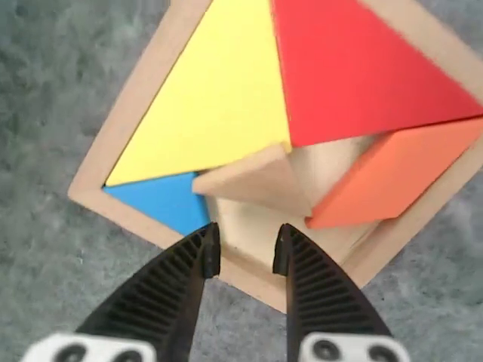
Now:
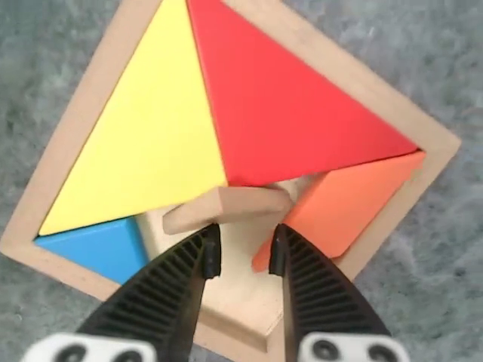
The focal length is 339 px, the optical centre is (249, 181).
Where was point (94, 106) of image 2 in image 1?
[165, 57]
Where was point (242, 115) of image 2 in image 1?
[311, 70]
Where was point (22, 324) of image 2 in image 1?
[82, 267]
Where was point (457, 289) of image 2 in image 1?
out of view
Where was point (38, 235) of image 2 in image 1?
[105, 185]
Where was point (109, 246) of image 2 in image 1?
[172, 196]
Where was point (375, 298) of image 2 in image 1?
[424, 261]
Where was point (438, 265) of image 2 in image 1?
out of view
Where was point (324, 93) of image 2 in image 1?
[398, 50]
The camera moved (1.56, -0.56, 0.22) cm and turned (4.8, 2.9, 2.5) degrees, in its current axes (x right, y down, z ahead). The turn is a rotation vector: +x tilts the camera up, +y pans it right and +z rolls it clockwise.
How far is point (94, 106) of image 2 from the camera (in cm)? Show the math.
Same point in image 1: (165, 57)
Lens distortion: small
Without the rotation = (165, 57) rotated by (-4.8, -2.9, -2.5) degrees = (144, 91)
Disparity in x = 144 - 94 = 50 px
Pixels from centre = 144 - 249 = -105 px
Depth = (focal length * move right - pixels from centre * move ahead) / disparity = (339 * 1.56 - (-105) * 0.22) / 50 = (528.84 - (-23.1)) / 50 = 551.94 / 50 = 11.0 cm
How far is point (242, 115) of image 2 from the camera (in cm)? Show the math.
Same point in image 1: (311, 70)
Lens distortion: small
Without the rotation = (311, 70) rotated by (-4.8, -2.9, -2.5) degrees = (288, 99)
Disparity in x = 288 - 242 = 46 px
Pixels from centre = 288 - 249 = 39 px
Depth = (focal length * move right - pixels from centre * move ahead) / disparity = (339 * 1.56 - 39 * 0.22) / 46 = (528.84 - 8.58) / 46 = 520.26 / 46 = 11.3 cm
